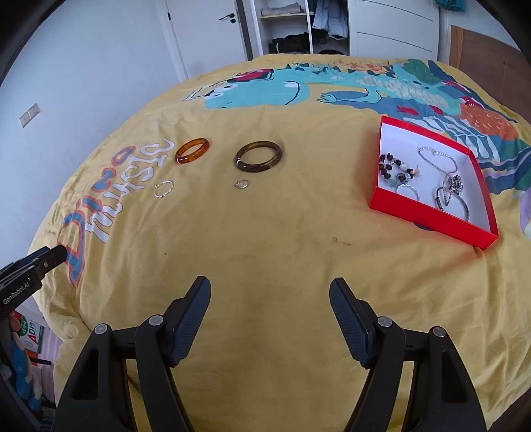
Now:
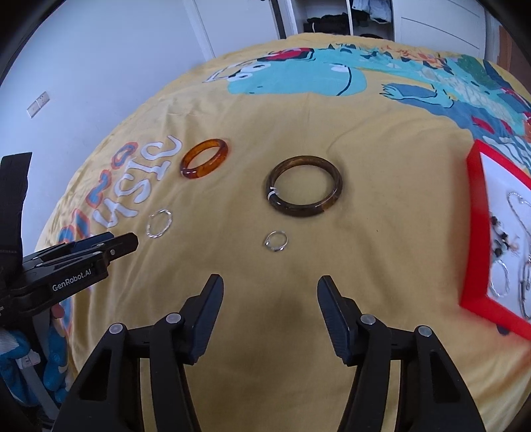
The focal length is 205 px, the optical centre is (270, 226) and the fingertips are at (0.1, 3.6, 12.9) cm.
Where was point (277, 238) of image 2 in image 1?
[242, 182]
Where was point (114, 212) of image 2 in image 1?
[125, 188]
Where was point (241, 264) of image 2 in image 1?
[222, 197]
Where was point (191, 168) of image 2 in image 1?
[184, 156]
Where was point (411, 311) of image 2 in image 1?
[328, 210]
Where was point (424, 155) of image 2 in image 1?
[342, 133]
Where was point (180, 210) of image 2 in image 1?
[178, 180]
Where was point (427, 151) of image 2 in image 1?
[345, 131]
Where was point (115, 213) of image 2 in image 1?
[127, 188]
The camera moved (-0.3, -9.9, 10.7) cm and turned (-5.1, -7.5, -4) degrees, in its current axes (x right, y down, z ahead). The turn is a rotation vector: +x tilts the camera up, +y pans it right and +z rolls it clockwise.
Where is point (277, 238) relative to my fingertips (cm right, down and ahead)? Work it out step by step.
In image 1: (242, 182)
Lens distortion: small
With the camera's turn undone = (242, 182) rotated by (5.1, 7.5, 4) degrees = (272, 162)
Parallax in y = 162 - 238 = -76 px
Pixels from centre = 162 - 226 = -64 px
Depth = (focal length × move down - pixels from centre × move ahead) / parallax = (205 × (-9.9) - (-64) × 10.7) / (-76) = (-2029.5 - (-684.8)) / (-76) = -1344.7 / (-76) = 17.7 cm
Right of the camera = (x - centre x) × depth / focal length = (277 - 270) × 17.7 / 205 = 0.6 cm
Down from the camera = (y - centre y) × depth / focal length = (238 - 226) × 17.7 / 205 = 1.0 cm
Offset = (right, down, depth) - fingertips = (0.6, 1.0, 17.7) - (0.1, 3.6, 12.9) = (0.5, -2.6, 4.8) cm
Would the fingertips close on that exact spot? no
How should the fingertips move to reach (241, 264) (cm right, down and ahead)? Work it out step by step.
In image 1: (222, 197)
Lens distortion: small
With the camera's turn undone = (222, 197) rotated by (5.1, 7.5, 4) degrees = (252, 177)
Parallax in y = 177 - 264 = -87 px
Pixels from centre = 177 - 226 = -49 px
Depth = (focal length × move down - pixels from centre × move ahead) / parallax = (205 × (-9.9) - (-49) × 10.7) / (-87) = (-2029.5 - (-524.3)) / (-87) = -1505.2 / (-87) = 17.3 cm
Right of the camera = (x - centre x) × depth / focal length = (241 - 270) × 17.3 / 205 = -2.4 cm
Down from the camera = (y - centre y) × depth / focal length = (264 - 226) × 17.3 / 205 = 3.2 cm
Offset = (right, down, depth) - fingertips = (-2.4, 3.2, 17.3) - (0.1, 3.6, 12.9) = (-2.5, -0.4, 4.4) cm
Would the fingertips close on that exact spot? no
